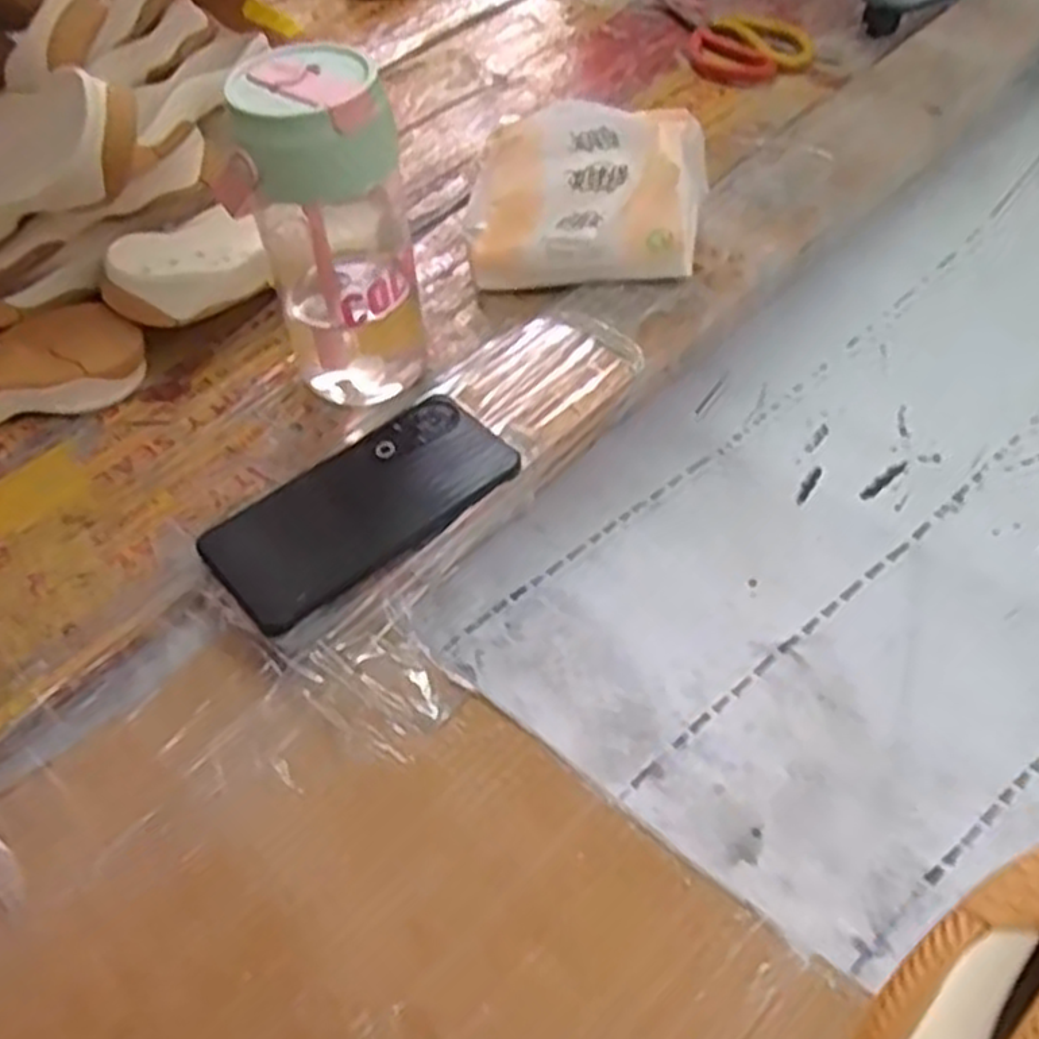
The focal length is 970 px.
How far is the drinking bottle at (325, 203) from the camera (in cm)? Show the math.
Edges: (290, 44), (391, 400)
Real span parallel to the image plane ~ 20.8 cm
Apparent span = sqrt((391 - 290)**2 + (400 - 44)**2) = 370 px
Depth = focal length * real span / apparent span = 970 * 20.8 / 370 = 54.5 cm
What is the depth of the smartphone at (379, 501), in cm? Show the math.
Edges: (229, 594), (488, 427)
Real span parallel to the image plane ~ 16.7 cm
Apparent span = sqrt((488 - 229)**2 + (594 - 427)**2) = 308 px
Depth = focal length * real span / apparent span = 970 * 16.7 / 308 = 52.6 cm
